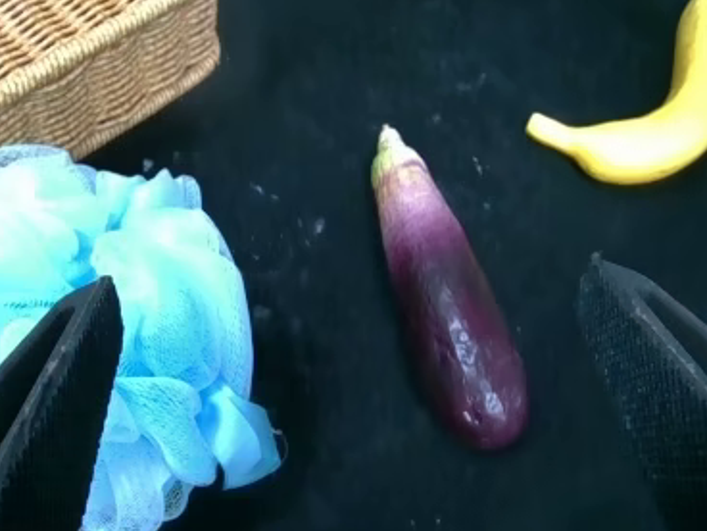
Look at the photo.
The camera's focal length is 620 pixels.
Input: For my lab report, what is the width of the purple eggplant at <471, 368>?
[A] 3.9 centimeters
[B] 7.0 centimeters
Output: A
Input: The purple eggplant at <471, 368> or the banana at <629, 151>, which one's closer?
[A] the purple eggplant
[B] the banana
Output: A
Input: Actual length of the purple eggplant at <471, 368>, please.
[A] 10.5 centimeters
[B] 33.3 centimeters
[C] 15.5 centimeters
[D] 22.7 centimeters
Output: C
